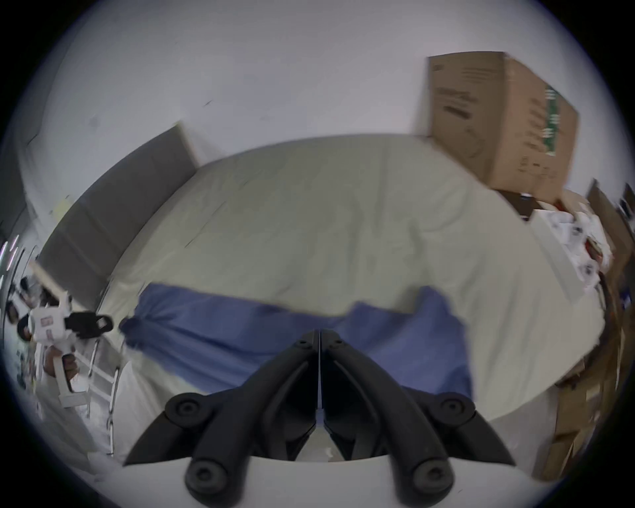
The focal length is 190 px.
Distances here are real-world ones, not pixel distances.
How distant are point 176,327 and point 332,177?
0.594 m

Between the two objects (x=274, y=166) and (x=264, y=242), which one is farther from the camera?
(x=274, y=166)

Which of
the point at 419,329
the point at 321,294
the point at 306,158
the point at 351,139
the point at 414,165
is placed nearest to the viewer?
the point at 419,329

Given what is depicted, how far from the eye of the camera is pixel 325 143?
2.783 feet

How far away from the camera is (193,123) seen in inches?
32.98

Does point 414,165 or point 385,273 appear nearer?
point 385,273

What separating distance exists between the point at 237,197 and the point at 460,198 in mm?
716

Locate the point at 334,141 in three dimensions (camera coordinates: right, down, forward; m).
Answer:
(0.089, -0.579, 0.852)

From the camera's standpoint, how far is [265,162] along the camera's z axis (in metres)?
0.806

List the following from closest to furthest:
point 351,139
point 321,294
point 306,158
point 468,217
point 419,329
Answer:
point 419,329
point 321,294
point 468,217
point 306,158
point 351,139

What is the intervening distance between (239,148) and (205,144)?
0.854 feet

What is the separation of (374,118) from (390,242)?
0.875m

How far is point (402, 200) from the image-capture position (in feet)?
1.453

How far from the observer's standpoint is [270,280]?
348mm

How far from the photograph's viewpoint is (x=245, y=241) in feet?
1.430

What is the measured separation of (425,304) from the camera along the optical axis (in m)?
0.255

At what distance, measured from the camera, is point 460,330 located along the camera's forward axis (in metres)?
0.219

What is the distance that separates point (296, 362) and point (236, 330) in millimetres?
261

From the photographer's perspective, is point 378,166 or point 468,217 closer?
point 468,217

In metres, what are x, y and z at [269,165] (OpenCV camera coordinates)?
(-0.215, -0.396, 0.760)

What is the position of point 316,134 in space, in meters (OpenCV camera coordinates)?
(-0.006, -0.681, 0.932)

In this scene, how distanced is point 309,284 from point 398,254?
17.6 centimetres

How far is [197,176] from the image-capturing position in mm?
957
